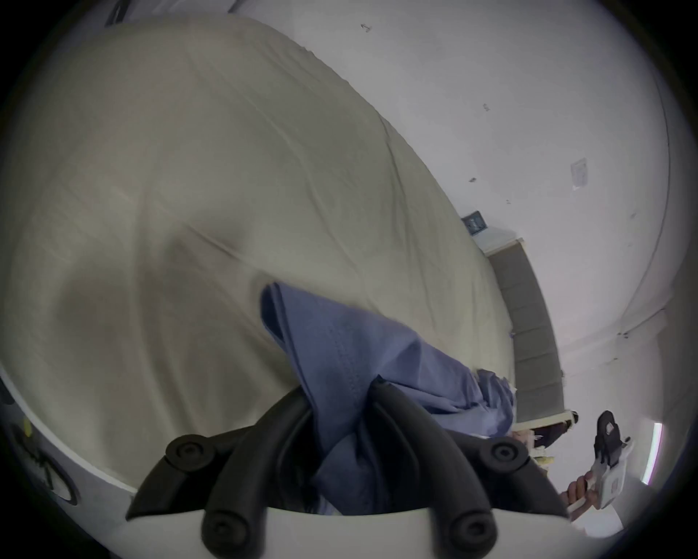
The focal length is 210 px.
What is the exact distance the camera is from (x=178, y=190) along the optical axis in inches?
4.00

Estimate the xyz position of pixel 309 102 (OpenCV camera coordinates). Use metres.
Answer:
(-0.067, -0.301, 0.261)

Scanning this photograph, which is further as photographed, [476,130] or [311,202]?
[476,130]

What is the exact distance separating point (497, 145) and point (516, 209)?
0.453m

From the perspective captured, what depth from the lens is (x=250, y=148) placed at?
0.513 ft

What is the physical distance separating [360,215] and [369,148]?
207 millimetres

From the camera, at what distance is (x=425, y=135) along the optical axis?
0.828m

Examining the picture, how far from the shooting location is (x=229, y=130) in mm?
144

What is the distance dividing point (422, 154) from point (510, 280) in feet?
3.159

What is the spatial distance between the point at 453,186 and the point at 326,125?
1.022m

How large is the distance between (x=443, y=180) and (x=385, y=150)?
788 millimetres

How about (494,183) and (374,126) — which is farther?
(494,183)

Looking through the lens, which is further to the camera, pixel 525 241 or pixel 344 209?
pixel 525 241

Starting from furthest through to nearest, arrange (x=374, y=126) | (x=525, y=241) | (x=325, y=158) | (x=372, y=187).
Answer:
(x=525, y=241) > (x=374, y=126) > (x=372, y=187) > (x=325, y=158)

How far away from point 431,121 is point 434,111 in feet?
0.178

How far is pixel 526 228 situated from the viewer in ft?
3.438

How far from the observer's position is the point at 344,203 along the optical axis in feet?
0.730

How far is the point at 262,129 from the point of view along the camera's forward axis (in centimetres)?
17.4

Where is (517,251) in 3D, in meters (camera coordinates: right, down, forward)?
(1.201, -0.208, 1.153)

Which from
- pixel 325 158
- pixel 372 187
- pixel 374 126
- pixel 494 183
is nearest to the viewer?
pixel 325 158

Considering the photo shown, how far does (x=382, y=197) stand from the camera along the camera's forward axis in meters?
0.300

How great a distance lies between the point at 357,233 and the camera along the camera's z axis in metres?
0.224

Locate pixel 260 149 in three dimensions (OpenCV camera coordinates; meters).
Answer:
(-0.087, -0.127, 0.164)
